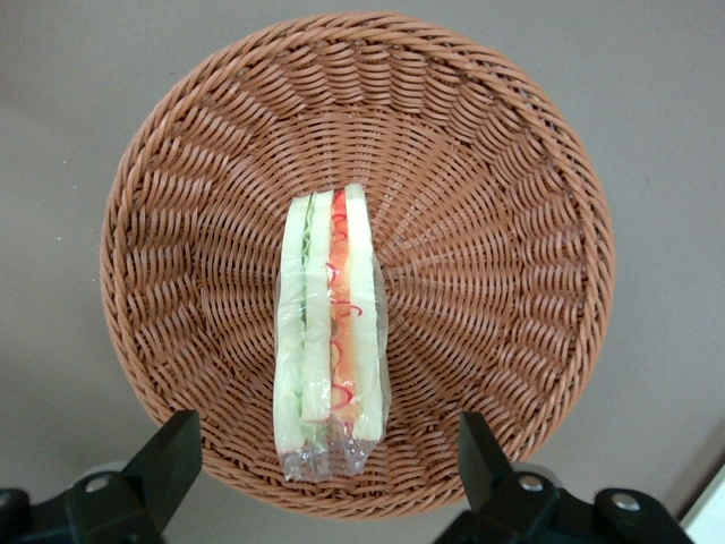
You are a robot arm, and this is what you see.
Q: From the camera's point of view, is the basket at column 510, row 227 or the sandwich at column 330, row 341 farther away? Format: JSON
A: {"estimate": "basket"}
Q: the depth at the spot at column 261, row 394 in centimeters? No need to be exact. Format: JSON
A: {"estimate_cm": 31}
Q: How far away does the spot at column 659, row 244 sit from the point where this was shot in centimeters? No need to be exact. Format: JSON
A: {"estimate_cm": 29}
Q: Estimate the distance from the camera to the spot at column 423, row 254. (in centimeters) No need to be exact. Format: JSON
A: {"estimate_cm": 29}
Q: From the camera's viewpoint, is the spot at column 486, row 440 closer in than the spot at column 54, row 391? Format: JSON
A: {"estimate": true}
